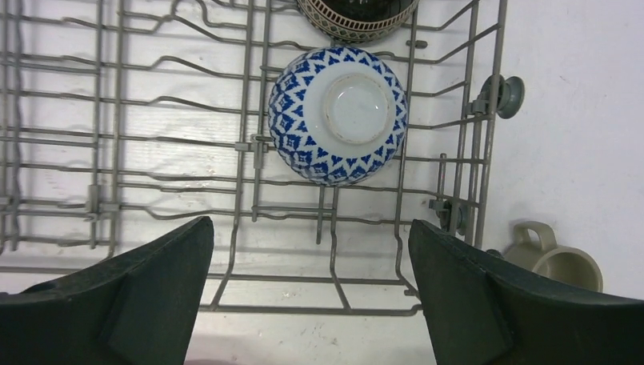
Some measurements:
Work out how far the spot at (561, 188) is from the camera's viewpoint. In metres, please. -> ~0.33 metres
How far apart, point to point, are the spot at (30, 154) and the spot at (561, 188)? In metres, please. -> ~0.47 metres
From where the camera stands, is the spot at (134, 321) or the spot at (170, 97) closer? -> the spot at (134, 321)
Check whether the distance from the camera to the spot at (411, 58) is below 0.13 metres. Yes or no? -> no
How much distance separates the camera from the spot at (30, 182)? In metres, please. -> ~0.28 metres
How far does the spot at (411, 58) sit from the spot at (30, 182)? In metres, please. -> ~0.33 metres
What is the distance between the spot at (273, 77) and the spot at (134, 321), measured point to point? In metres, please. -> ~0.25 metres
Camera-to-spot at (273, 77) range? In metres, please. -> ~0.29 metres
